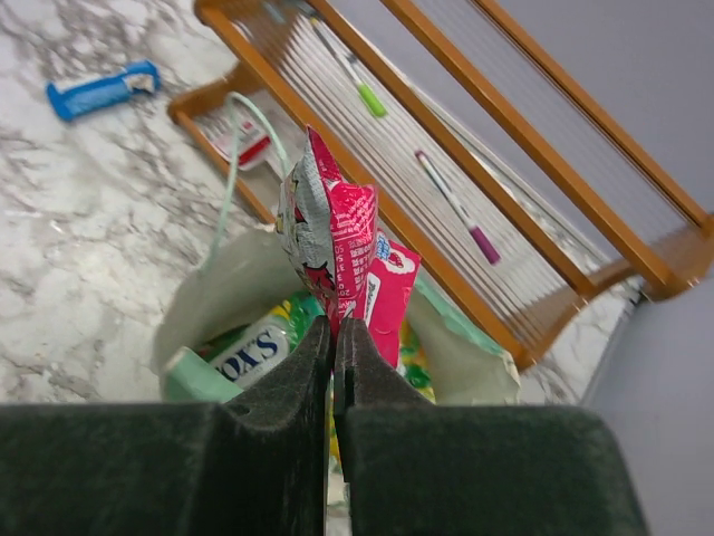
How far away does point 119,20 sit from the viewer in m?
0.60

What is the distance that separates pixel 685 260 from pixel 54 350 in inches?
21.72

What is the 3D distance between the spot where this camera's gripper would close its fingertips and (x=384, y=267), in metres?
0.03

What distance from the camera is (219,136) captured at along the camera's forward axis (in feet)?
1.90

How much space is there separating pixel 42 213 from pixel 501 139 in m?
0.64

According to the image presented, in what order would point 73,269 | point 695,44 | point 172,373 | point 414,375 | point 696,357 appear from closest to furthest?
point 172,373 → point 414,375 → point 73,269 → point 695,44 → point 696,357

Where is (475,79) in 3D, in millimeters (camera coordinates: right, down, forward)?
(86, -141, 324)

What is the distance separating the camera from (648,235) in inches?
14.72

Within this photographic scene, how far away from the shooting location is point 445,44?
0.33 metres

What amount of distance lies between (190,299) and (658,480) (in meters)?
0.52

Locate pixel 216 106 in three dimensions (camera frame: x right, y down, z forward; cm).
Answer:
(-19.2, -22.1, 59.1)

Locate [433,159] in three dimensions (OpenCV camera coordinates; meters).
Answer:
(0.079, -0.118, 0.467)

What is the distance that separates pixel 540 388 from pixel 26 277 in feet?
2.02

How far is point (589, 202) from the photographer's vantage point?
30.7cm

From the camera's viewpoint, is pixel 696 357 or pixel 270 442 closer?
pixel 270 442

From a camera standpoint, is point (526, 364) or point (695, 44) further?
point (695, 44)

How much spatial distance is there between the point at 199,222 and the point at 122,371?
187mm

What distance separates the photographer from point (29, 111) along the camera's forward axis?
51.5 centimetres

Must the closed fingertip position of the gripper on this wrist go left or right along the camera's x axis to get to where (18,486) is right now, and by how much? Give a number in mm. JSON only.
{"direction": "left", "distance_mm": 17}

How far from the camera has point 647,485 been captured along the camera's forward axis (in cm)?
47.3

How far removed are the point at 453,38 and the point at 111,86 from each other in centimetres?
42.7

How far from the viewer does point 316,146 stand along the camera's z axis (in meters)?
0.13

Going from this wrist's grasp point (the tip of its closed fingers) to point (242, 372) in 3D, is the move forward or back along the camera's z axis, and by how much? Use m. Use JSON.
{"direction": "forward", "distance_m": 0.189}

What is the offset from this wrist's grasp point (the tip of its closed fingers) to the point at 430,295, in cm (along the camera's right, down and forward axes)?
(5.6, -0.1, 15.8)

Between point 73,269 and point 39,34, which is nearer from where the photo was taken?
point 73,269

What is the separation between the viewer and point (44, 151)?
501 millimetres

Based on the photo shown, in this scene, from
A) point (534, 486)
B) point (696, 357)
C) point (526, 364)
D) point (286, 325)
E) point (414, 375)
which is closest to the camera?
point (534, 486)
